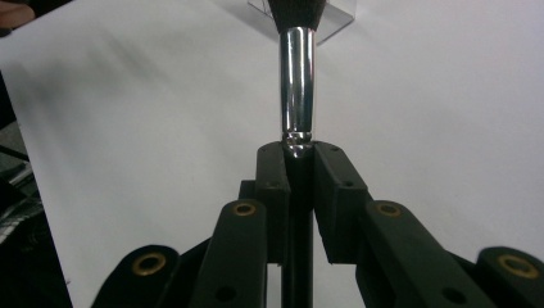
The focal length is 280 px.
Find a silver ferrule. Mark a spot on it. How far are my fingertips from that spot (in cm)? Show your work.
Where the fingertips would meet: pixel (293, 170), depth ≈ 11.2 cm
Silver ferrule: pixel (297, 44), depth ≈ 8.5 cm
Ahead = object depth − fingertip depth = 8.5 − 11.2 = -2.7 cm
Right of the fingertips ≈ -0.1 cm
Down from the fingertips ≈ -4.0 cm
Total distance = √(ahead² + right² + down²) = √((-2.7)² + (-0.1)² + (-4.0)²) = 4.8 cm
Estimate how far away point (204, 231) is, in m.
0.206
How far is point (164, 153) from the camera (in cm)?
24.8
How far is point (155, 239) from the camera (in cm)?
20.9
